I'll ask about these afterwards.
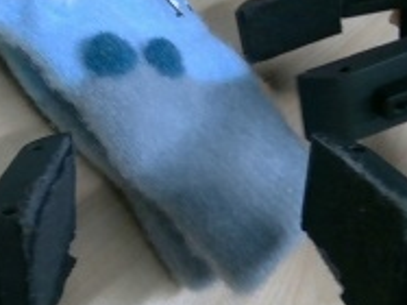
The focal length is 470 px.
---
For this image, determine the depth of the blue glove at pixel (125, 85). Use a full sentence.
The blue glove at pixel (125, 85) sits 11.6 cm from the camera.

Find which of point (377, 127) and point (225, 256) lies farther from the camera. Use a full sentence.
Of point (377, 127) and point (225, 256), the more remote from the camera is point (377, 127).

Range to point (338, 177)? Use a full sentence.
The range from the camera to point (338, 177) is 8.9 cm.

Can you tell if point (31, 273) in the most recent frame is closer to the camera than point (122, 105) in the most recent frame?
Yes

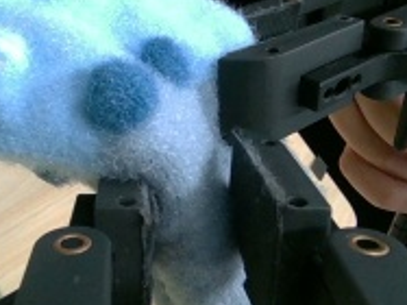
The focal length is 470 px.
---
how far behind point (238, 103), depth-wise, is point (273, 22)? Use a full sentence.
The depth of point (273, 22) exceeds that of point (238, 103) by 2.1 cm.

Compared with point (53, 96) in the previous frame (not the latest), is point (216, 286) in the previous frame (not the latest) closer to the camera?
No

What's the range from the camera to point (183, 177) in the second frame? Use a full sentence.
Seen from the camera, point (183, 177) in the second frame lies at a depth of 9.4 cm.

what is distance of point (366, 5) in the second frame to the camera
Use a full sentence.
The distance between the lens and point (366, 5) in the second frame is 16.6 cm.

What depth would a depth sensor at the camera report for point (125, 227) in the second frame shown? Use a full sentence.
Measured from the camera, point (125, 227) in the second frame shown is 6.8 cm away.

